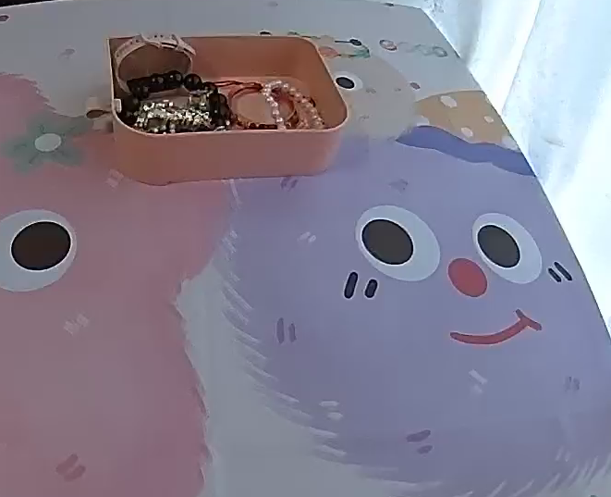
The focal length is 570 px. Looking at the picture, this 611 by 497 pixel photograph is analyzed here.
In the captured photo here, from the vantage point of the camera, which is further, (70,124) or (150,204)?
(70,124)

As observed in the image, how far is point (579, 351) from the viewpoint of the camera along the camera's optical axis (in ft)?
1.352

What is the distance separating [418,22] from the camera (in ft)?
2.160

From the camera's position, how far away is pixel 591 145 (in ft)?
1.519

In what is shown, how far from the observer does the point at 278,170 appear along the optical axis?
1.430ft

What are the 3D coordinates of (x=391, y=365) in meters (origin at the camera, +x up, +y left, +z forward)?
(-0.073, -0.058, 0.365)

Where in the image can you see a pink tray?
(222, 155)

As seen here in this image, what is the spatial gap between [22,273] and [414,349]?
26.9cm

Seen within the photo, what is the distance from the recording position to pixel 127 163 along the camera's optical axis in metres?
0.401

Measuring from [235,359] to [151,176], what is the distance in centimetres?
15.3

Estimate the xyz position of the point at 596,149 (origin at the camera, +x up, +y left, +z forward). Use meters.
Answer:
(0.093, -0.267, 0.457)

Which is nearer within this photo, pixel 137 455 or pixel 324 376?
pixel 137 455

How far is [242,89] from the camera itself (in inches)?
19.38

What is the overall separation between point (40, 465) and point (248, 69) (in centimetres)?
37.8

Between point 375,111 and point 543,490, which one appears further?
point 375,111

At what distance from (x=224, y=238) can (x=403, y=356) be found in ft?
0.482

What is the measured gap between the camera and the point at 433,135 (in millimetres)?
519

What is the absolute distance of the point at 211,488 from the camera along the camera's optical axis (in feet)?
0.956
